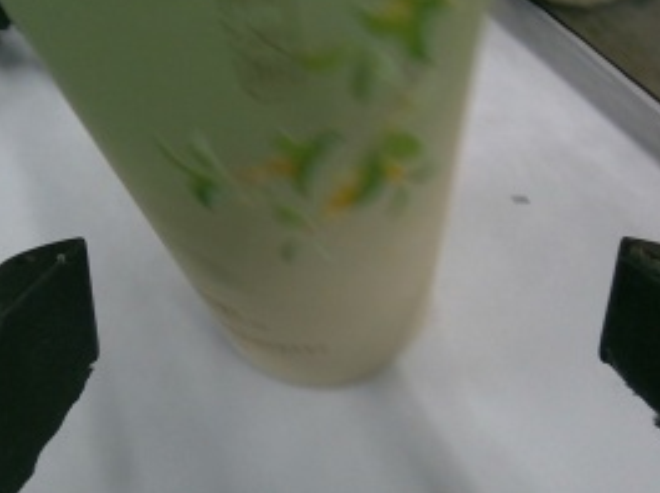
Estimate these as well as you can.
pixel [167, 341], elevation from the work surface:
0 mm
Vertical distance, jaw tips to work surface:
84 mm
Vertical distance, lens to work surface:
183 mm
